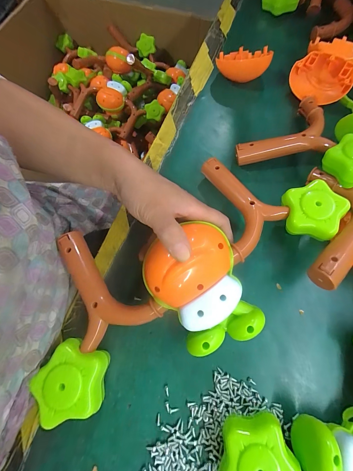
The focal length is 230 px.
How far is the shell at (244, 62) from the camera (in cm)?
38.0
